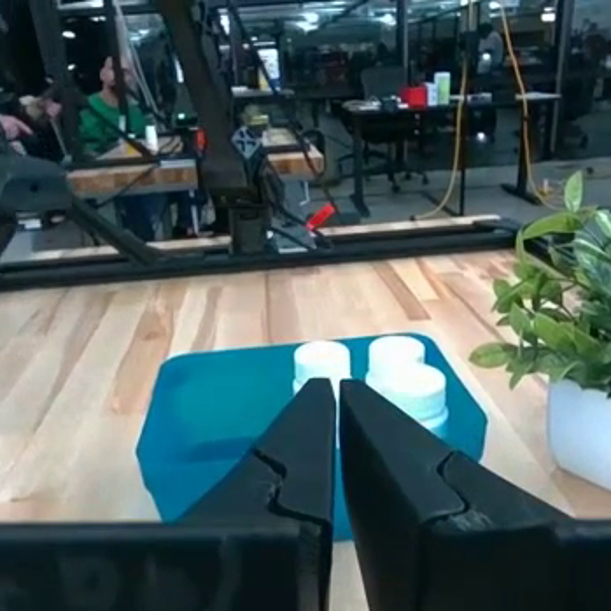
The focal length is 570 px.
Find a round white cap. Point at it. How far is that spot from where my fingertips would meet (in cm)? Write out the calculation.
Where the fingertips would meet: pixel (347, 410), depth ≈ 10.9 cm
Round white cap: pixel (321, 356), depth ≈ 37.9 cm
Ahead = object depth - fingertip depth = 37.9 - 10.9 = 27.0 cm
Right of the fingertips ≈ 0.9 cm
Down from the fingertips ≈ 1.0 cm
Total distance = √(ahead² + right² + down²) = √(27.0² + 0.9² + 1.0²) = 27.0 cm
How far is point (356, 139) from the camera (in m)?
4.371
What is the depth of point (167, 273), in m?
0.772
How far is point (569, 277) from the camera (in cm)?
34.5
